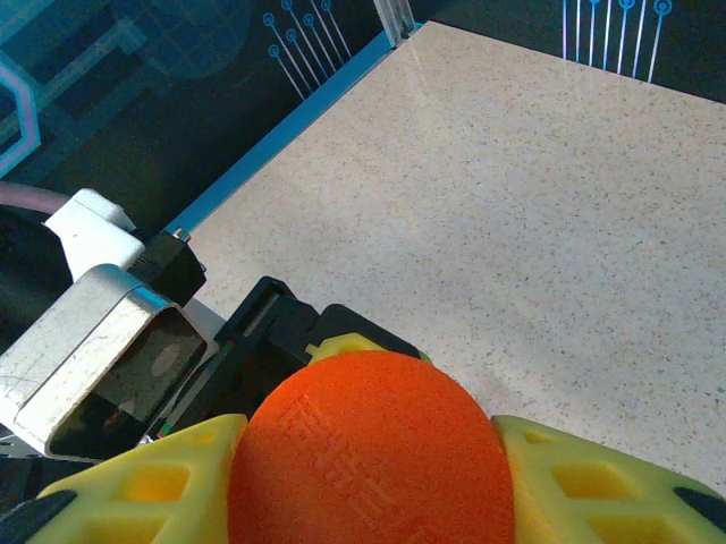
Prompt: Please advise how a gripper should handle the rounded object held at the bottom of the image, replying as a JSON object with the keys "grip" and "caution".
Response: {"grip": "Hold it from opposite sides with even, moderate pressure.", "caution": "Its surface is rounded, so keep it centred between the fingers to prevent it from slipping."}

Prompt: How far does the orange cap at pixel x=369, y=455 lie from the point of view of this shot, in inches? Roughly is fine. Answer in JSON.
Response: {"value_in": 3}

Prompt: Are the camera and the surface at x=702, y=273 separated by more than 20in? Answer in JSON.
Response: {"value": false}

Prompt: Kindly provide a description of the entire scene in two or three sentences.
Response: A gripper with yellow fingers holds a rounded orange object above a pale, speckled surface. Black and silver hardware is visible at the left. Dark panels with blue and white circuit-like graphics border the surface.

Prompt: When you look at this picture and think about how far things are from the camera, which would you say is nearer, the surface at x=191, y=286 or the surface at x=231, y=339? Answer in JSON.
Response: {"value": "surface at x=191, y=286"}

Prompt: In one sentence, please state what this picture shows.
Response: The picture shows a close view of yellow gripper fingers holding an orange, rounded item over a light speckled surface enclosed by dark decorated panels.

